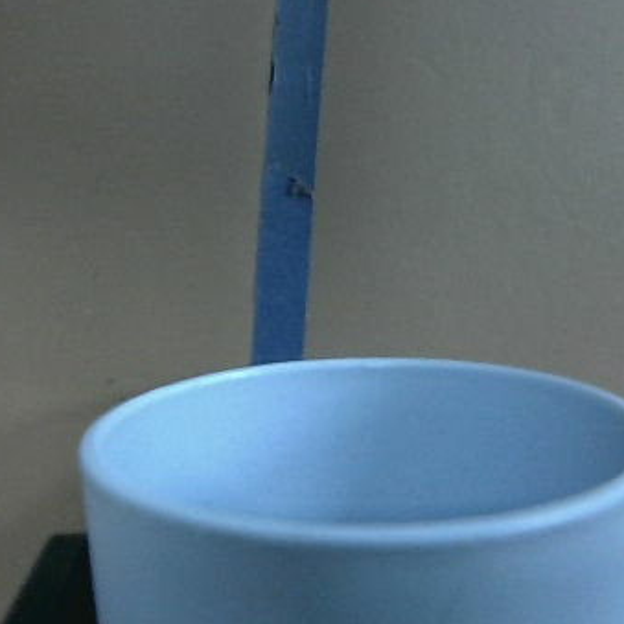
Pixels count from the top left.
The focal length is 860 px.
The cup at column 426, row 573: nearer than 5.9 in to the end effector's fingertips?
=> Yep
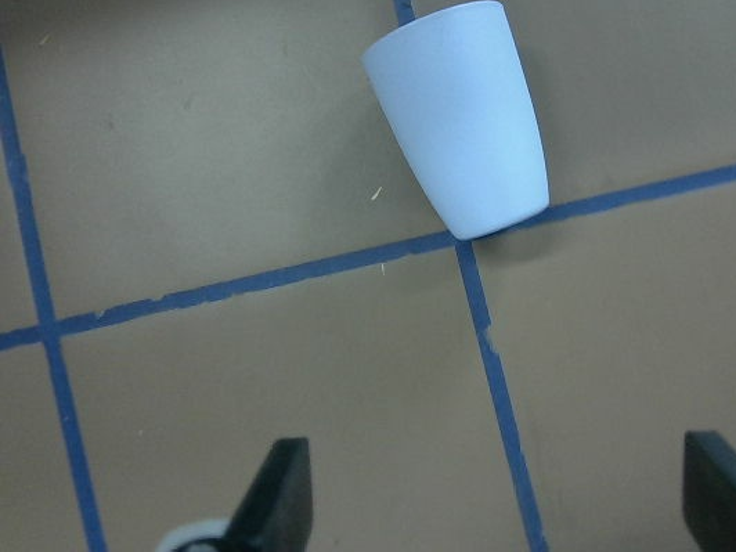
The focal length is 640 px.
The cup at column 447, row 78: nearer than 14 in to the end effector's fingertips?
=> Yep
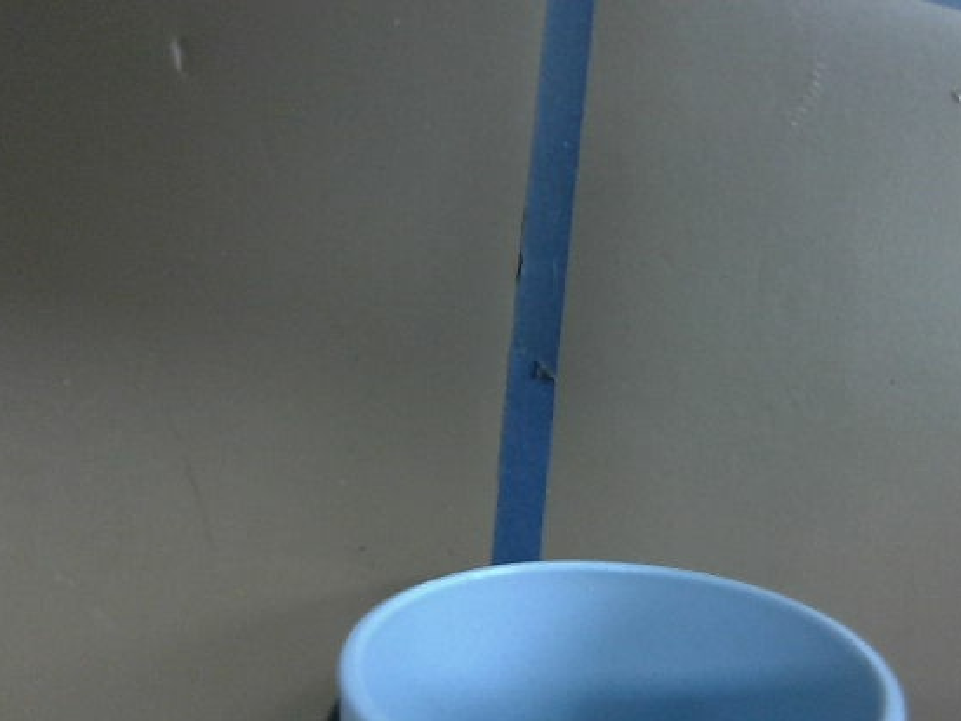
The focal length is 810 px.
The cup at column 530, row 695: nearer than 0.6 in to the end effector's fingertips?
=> Nope
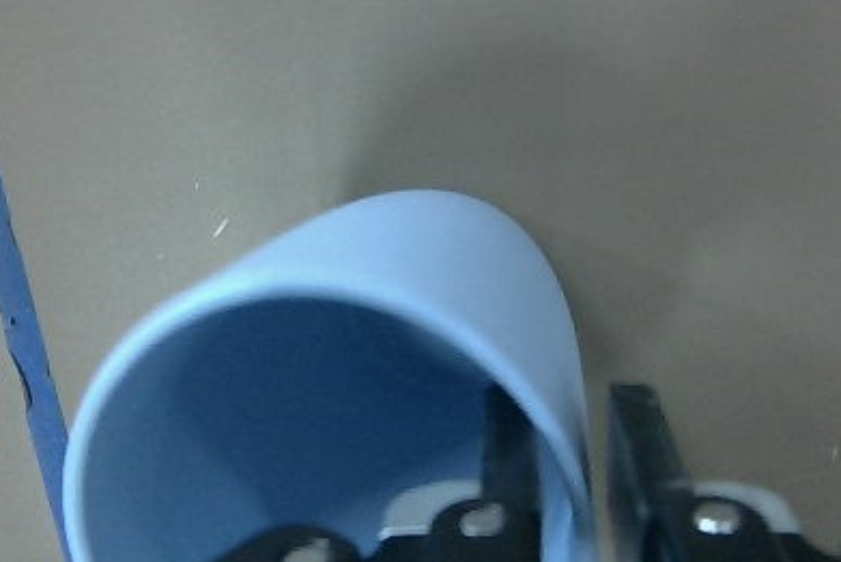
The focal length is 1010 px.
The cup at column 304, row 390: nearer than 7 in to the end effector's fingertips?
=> Yep
